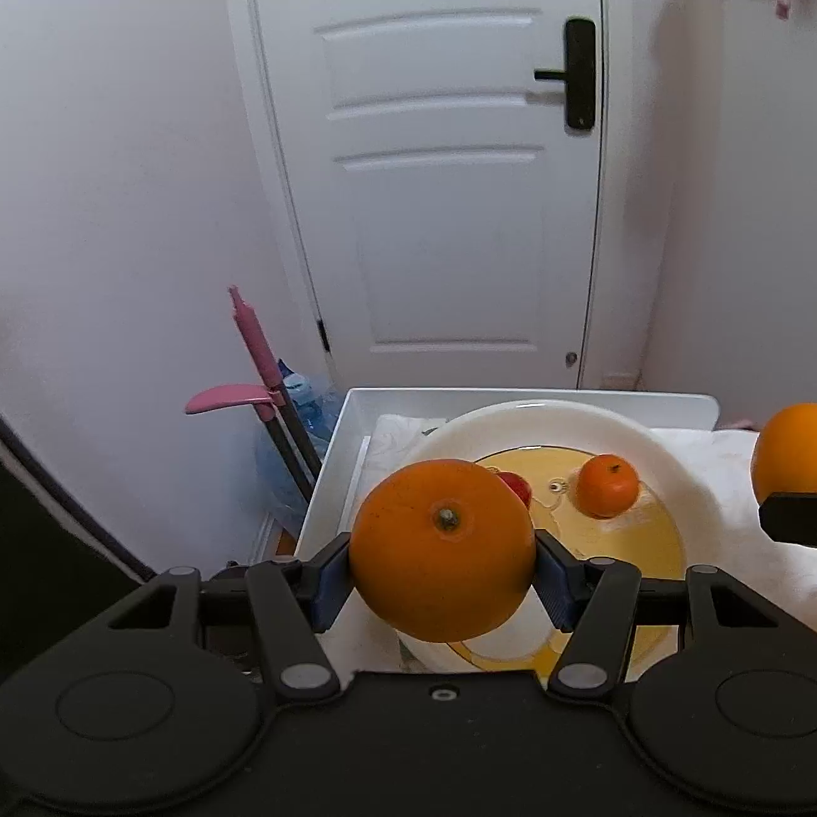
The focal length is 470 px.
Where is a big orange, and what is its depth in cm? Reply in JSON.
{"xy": [444, 548], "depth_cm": 11.8}
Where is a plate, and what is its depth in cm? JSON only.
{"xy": [648, 474], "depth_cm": 28.1}
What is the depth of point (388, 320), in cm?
128.7
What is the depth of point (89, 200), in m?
0.464
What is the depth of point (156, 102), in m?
0.541
